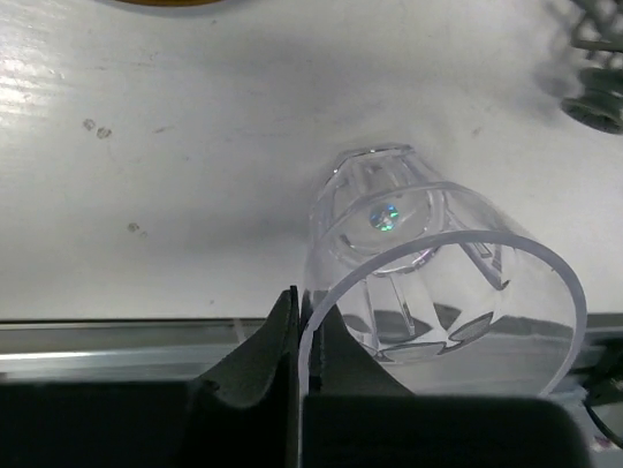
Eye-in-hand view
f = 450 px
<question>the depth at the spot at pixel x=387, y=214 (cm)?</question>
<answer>The spot at pixel x=387, y=214 sits about 20.2 cm away.</answer>
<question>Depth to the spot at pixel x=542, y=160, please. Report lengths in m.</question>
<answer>It's about 0.238 m away.</answer>
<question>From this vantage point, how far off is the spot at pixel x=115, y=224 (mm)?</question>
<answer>It's 181 mm away.</answer>
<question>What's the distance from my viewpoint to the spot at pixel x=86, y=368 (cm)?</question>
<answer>The depth is 20.5 cm.</answer>
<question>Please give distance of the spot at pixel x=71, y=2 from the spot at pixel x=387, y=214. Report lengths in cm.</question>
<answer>Close to 13.8 cm.</answer>
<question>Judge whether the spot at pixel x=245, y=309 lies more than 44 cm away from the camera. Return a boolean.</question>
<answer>False</answer>
